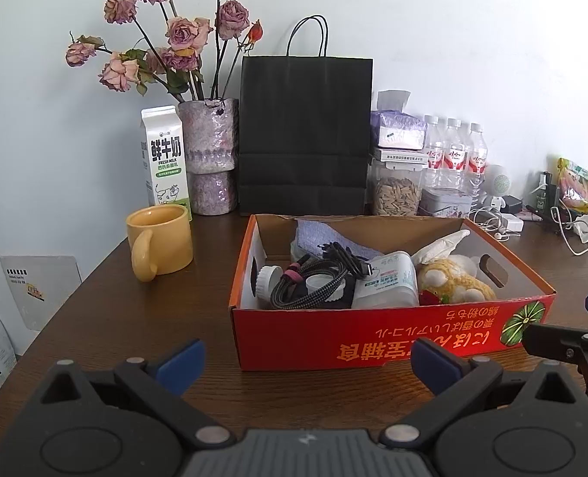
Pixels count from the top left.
The white-capped bottle at pixel (x=386, y=284) lies at a distance from the wooden table at pixel (x=107, y=331) of about 31 cm.
Along the camera's viewing axis, the white-capped bottle at pixel (x=386, y=284) is 30 cm out.
Of the two, pixel (x=512, y=281) and the black paper bag at pixel (x=304, y=135), the farther is the black paper bag at pixel (x=304, y=135).
The Euclidean distance from the yellow mug at pixel (x=159, y=243) to the milk carton at pixel (x=166, y=156) measures 22 cm.
Weighing the yellow mug at pixel (x=159, y=243) against the red cardboard box at pixel (x=393, y=331) for camera distance, the nearer is the red cardboard box.
Between pixel (x=478, y=182) and the milk carton at pixel (x=166, y=156), the one that comes first in depth is the milk carton at pixel (x=166, y=156).
